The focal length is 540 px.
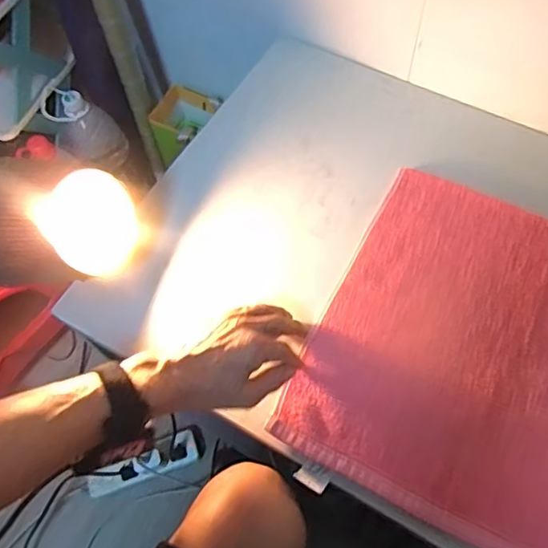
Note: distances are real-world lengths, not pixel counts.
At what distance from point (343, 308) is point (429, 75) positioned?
34.1 centimetres

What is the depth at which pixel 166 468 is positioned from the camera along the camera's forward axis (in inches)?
34.94

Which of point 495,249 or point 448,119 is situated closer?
point 495,249

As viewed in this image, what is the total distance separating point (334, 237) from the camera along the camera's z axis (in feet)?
2.021

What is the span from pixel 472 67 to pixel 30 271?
1.866 ft

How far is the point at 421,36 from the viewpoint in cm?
65.0

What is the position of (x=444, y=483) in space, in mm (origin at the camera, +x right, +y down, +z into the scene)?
(156, 190, 491)

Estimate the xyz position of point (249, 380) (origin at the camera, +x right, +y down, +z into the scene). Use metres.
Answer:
(-0.020, 0.094, 0.485)

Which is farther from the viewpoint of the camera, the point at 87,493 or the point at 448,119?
the point at 87,493

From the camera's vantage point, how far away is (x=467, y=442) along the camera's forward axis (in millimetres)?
503

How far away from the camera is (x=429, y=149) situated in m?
0.652

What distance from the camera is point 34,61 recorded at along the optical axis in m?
0.846

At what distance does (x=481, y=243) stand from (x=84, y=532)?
2.450 ft

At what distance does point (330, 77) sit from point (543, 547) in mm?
594

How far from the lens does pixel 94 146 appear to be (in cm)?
94.9

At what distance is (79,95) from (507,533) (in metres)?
0.839

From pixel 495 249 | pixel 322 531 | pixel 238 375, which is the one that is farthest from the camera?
pixel 322 531

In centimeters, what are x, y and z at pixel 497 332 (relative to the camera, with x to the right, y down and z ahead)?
(22.9, 5.9, 54.4)

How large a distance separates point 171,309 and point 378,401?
0.778ft

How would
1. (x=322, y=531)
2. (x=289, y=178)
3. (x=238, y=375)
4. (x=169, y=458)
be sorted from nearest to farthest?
(x=238, y=375) < (x=289, y=178) < (x=322, y=531) < (x=169, y=458)

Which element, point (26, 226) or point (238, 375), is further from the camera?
point (26, 226)

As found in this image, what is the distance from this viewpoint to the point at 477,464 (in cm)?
49.4

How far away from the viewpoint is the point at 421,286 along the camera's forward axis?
1.880 feet
